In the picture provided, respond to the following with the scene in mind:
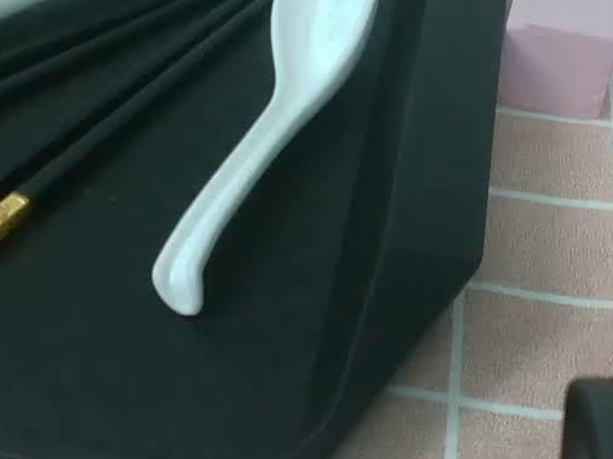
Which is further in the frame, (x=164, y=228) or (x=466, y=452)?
(x=164, y=228)

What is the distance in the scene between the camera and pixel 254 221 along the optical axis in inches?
12.76

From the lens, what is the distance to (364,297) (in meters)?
0.276

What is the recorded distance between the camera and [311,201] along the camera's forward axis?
33.0 centimetres

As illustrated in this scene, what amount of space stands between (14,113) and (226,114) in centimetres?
6.9

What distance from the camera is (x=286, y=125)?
1.091 ft

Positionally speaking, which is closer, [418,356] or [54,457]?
[54,457]

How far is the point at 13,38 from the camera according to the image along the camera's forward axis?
38.1cm

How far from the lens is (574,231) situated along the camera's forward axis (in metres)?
0.328

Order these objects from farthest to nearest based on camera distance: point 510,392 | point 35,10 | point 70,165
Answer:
point 35,10, point 70,165, point 510,392

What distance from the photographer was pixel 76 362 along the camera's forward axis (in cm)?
28.8

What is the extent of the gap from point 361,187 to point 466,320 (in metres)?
0.052

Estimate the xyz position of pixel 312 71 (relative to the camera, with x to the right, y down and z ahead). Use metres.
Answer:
(0.002, -0.051, 0.347)

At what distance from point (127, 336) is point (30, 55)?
0.127m

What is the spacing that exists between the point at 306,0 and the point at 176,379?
0.147 metres

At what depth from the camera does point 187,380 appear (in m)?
0.284

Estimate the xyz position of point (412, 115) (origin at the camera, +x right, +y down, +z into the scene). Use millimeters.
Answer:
(30, -33, 310)

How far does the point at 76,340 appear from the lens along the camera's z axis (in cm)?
29.2

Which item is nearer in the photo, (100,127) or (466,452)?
(466,452)

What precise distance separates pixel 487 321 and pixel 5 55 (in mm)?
188

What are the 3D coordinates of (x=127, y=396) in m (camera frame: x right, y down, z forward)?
(-0.046, 0.043, 0.281)

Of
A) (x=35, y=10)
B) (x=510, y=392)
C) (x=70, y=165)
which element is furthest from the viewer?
(x=35, y=10)

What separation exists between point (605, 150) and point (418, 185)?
92 mm
